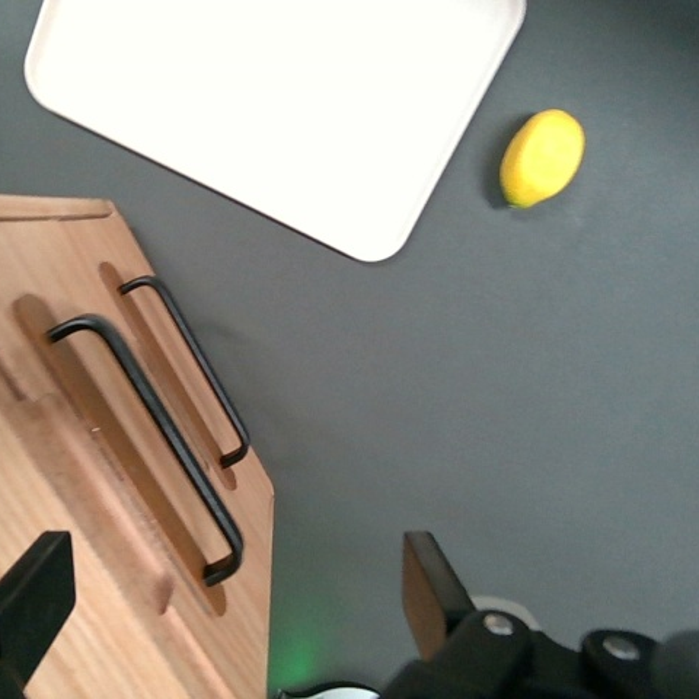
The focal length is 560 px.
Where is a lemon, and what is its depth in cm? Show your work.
Position in the image: (543, 153)
Opposite edges: (516, 135), (565, 184)
Size in the image = √((565 - 516)² + (184 - 135)²) = 69 px
Actual size ≈ 6.0 cm
Distance from the camera = focal length · actual size / size in the image = 560 · 6.0 / 69 = 48.7 cm
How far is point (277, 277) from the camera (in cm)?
54.8
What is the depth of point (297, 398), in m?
0.580
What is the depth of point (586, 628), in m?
0.640
